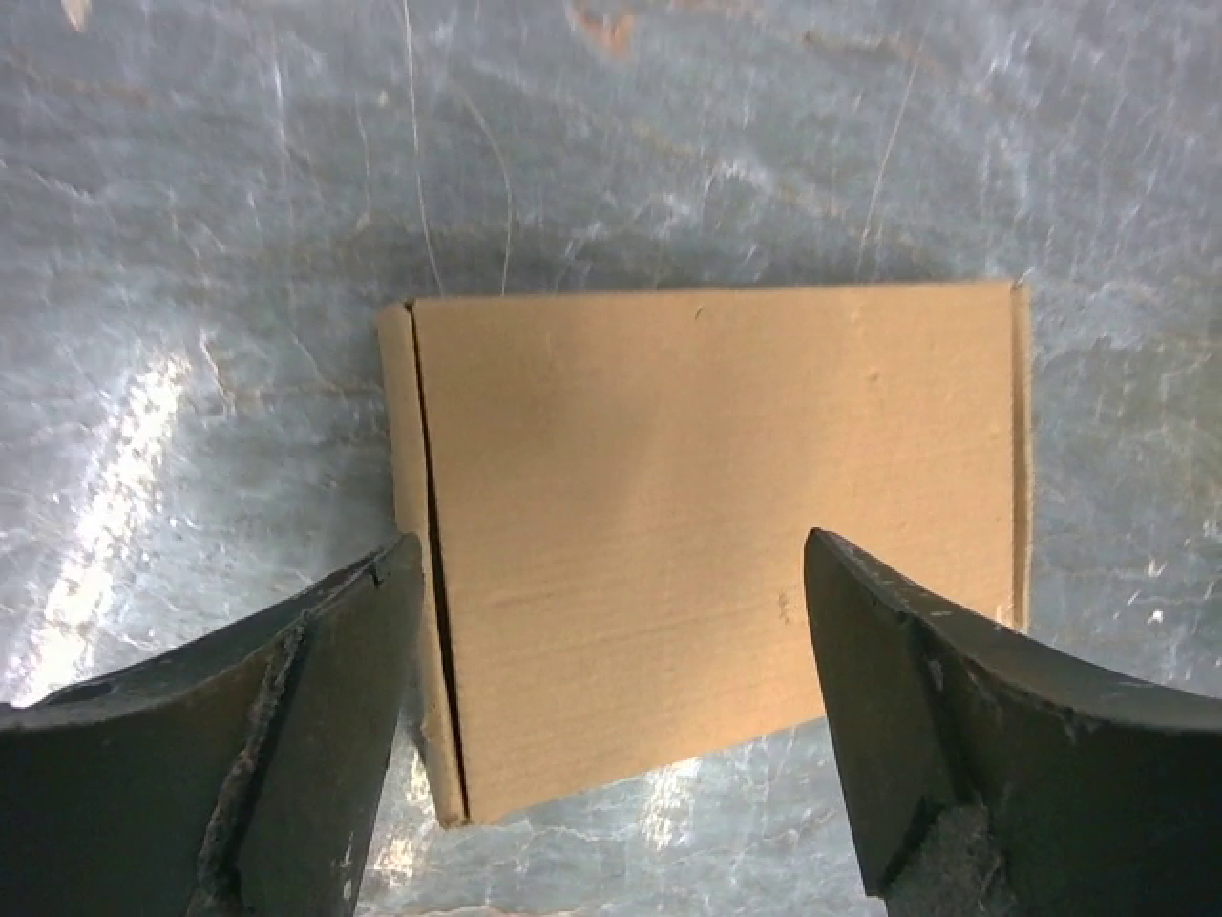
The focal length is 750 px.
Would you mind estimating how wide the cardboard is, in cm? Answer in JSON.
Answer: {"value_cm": 12.6}
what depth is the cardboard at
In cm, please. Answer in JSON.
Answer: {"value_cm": 19.0}
